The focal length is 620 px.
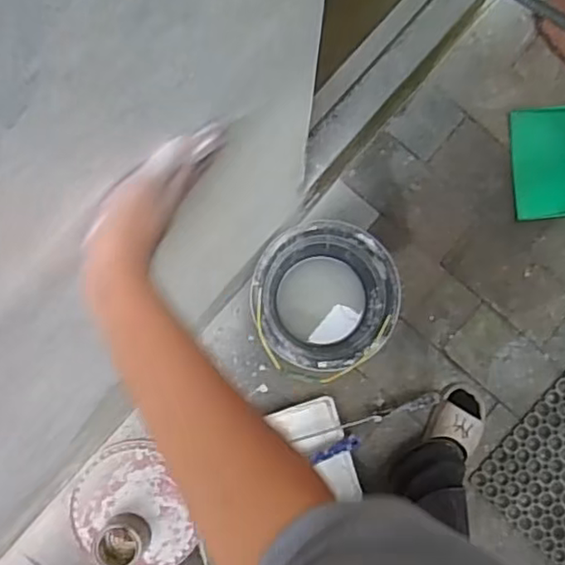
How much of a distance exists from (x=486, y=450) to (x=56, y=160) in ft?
3.87

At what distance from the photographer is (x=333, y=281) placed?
53.12 inches

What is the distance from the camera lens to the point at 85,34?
12.80 inches

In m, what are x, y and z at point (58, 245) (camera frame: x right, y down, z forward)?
(-0.163, -0.025, 0.473)

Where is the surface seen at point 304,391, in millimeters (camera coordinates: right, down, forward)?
(52, 239, 1333)

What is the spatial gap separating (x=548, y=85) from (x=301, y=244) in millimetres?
700

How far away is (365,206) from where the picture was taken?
1391 mm

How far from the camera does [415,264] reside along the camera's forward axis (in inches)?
54.37

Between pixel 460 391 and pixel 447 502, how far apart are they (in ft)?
1.17

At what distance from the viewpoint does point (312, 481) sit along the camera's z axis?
41.1 cm

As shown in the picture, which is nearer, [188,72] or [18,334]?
[188,72]

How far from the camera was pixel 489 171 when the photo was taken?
4.637 ft

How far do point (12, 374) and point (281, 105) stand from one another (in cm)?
38.8

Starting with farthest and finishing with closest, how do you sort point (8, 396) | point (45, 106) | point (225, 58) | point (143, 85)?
1. point (8, 396)
2. point (225, 58)
3. point (143, 85)
4. point (45, 106)

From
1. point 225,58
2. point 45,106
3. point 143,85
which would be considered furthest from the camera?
point 225,58

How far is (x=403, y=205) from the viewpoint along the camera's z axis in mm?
1411

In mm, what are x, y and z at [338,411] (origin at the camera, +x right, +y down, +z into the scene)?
(124, 285, 1330)

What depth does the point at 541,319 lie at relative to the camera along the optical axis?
138.1cm

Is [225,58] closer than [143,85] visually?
No

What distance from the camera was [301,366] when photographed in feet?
3.81

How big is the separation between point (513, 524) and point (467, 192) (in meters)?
0.75

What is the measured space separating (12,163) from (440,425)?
1.11 m
